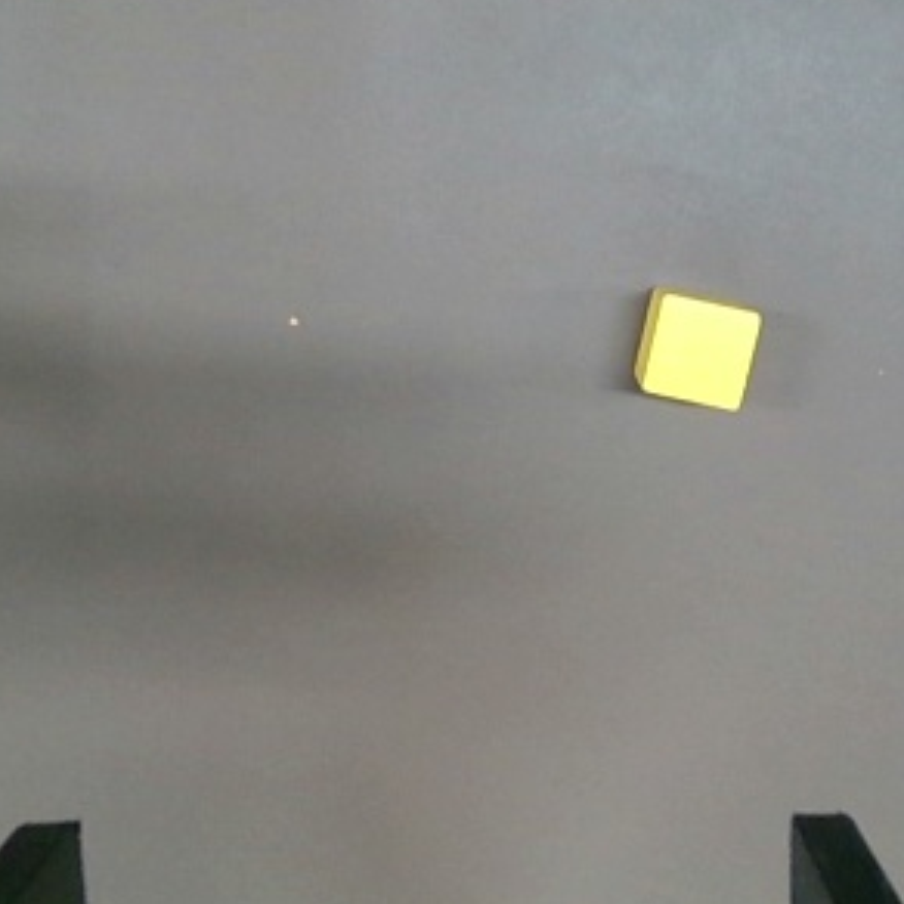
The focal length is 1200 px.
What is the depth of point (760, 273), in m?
0.626
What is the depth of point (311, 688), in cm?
67.4
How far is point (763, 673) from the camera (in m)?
0.665
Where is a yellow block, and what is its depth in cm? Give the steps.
Pixel: (695, 351)
Edges: (640, 339), (749, 363)
Apparent size = √((749 − 640)² + (363 − 339)²) = 112 px
Actual size ≈ 5.5 cm
Depth = focal length × actual size ÷ apparent size = 1200 × 5.5 ÷ 112 = 58.9 cm
